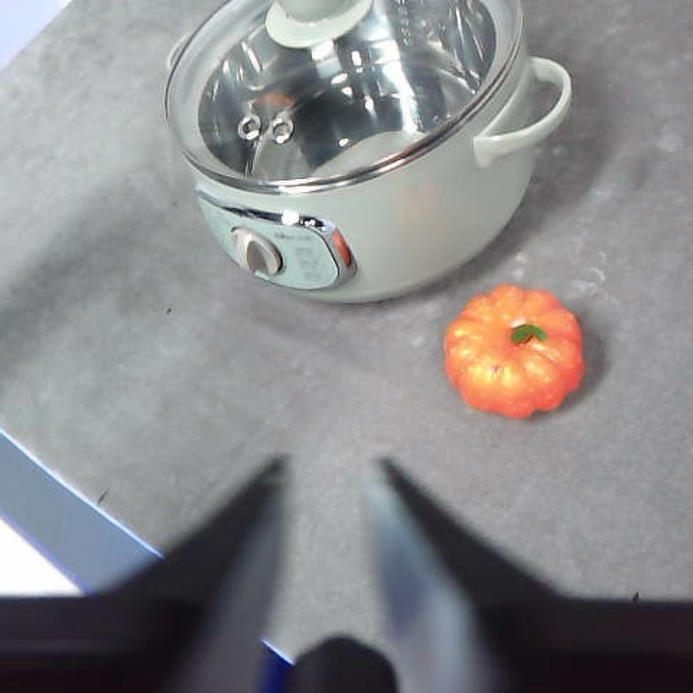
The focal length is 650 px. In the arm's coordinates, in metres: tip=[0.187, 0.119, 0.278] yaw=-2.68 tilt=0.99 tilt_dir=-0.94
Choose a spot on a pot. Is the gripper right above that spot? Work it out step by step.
Pot: at (391, 217)
Where the gripper would land: (446, 668)
Offset right in the image ≈ -0.002 m
Offset up in the image ≈ 0.230 m
Image right, in the arm's axes = (cos(yaw), sin(yaw)) = (cos(-2.68), sin(-2.68)) = (-0.895, -0.445)
Image up, in the arm's axes = (-sin(yaw), cos(yaw)) = (0.445, -0.895)
Move = offset right · image right + offset up · image up = -0.002 · (-0.895, -0.445) + 0.230 · (0.445, -0.895) = (0.104, -0.205) m
New position = tip + move = (0.187, 0.119) + (0.104, -0.205) = (0.291, -0.086) m
Distance to move = √(0.104² + (-0.205)²) = 0.230 m
Lined up (within 0.02 m)? 0.230 ≥ 0.02, so no
